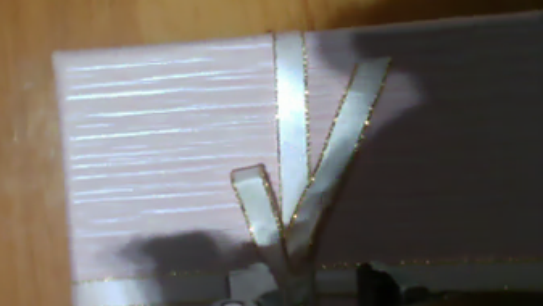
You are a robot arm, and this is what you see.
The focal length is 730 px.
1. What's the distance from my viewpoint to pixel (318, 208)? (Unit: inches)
Around 8.8 inches.
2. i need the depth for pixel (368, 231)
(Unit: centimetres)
Its depth is about 22.7 centimetres.
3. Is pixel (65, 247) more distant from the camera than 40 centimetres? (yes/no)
No
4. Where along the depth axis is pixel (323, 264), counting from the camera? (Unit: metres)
Looks like 0.227 metres.
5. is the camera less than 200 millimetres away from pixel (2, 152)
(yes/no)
No
